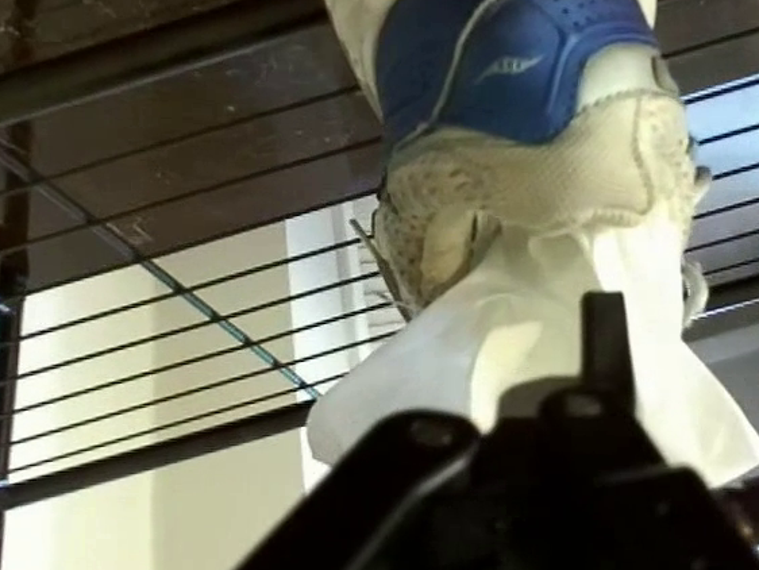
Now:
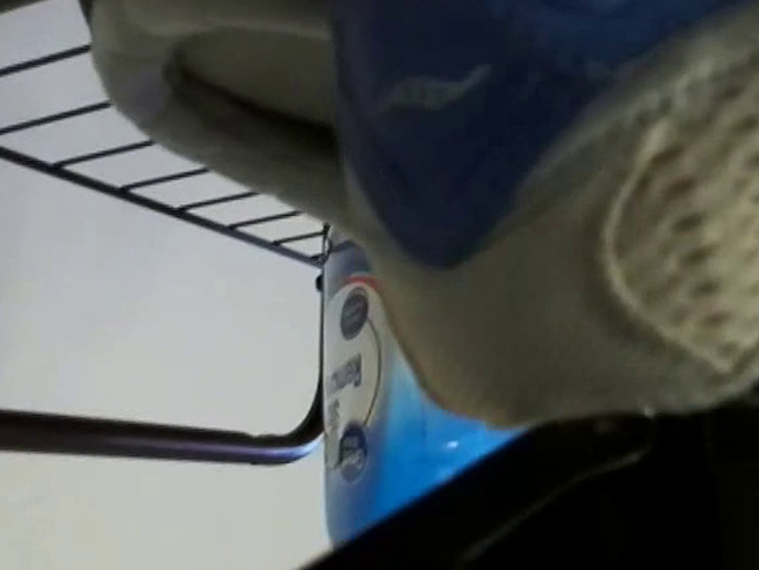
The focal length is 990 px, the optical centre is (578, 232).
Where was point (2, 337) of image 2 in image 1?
out of view
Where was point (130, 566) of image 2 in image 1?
out of view
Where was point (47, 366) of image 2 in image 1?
out of view
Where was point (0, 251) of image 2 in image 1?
out of view
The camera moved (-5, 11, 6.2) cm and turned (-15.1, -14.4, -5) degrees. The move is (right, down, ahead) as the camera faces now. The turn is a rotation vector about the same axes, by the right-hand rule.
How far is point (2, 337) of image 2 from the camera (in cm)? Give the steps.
In image 1: out of view, so can't triangulate
Estimated depth ≈ 72.1 cm
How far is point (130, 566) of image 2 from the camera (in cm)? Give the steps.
In image 1: out of view, so can't triangulate
Estimated depth ≈ 84.2 cm
